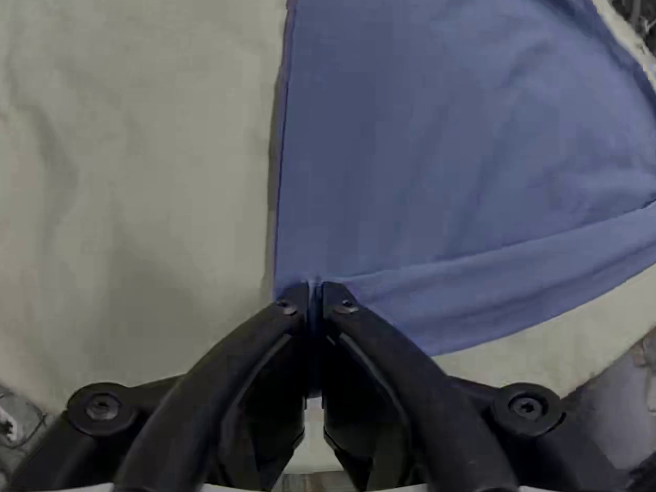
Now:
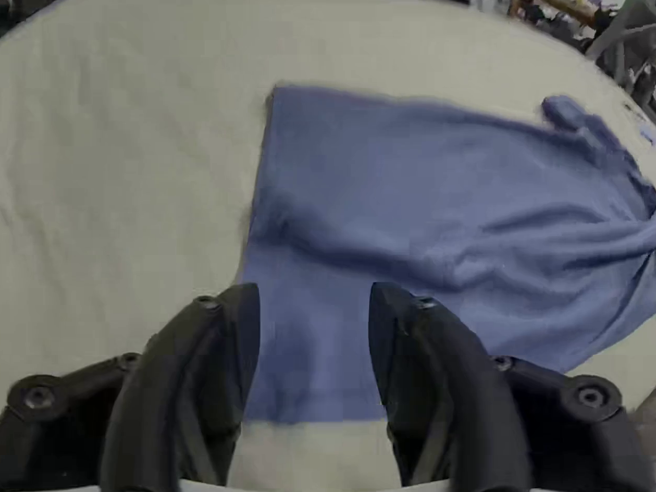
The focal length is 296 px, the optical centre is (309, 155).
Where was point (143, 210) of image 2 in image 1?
[167, 80]
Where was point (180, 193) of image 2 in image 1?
[211, 60]
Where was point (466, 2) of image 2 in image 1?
out of view
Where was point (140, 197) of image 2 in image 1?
[163, 68]
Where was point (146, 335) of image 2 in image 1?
[179, 221]
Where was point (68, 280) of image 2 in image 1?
[77, 171]
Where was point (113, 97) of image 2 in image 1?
out of view
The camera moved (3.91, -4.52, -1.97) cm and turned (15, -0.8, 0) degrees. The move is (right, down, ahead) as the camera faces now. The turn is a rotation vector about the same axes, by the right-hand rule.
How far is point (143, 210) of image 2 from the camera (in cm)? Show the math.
Same point in image 1: (167, 80)
Lens distortion: too large to triangulate
Depth: about 21.0 cm
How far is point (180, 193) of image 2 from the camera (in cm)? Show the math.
Same point in image 1: (211, 60)
Lens distortion: too large to triangulate
Depth: about 22.6 cm
